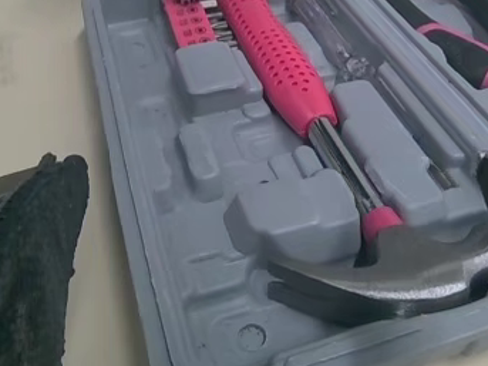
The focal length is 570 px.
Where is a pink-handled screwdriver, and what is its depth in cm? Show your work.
Pixel: (295, 89)
Edge pixels: (285, 121), (328, 95)
Size in the image = √((328 − 285)² + (121 − 95)²) = 50 px
True size ≈ 1.8 cm
Distance = focal length × true size / size in the image = 570 × 1.8 / 50 = 20.5 cm
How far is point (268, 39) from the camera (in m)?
0.23
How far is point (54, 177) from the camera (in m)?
0.09
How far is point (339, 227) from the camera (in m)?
0.16
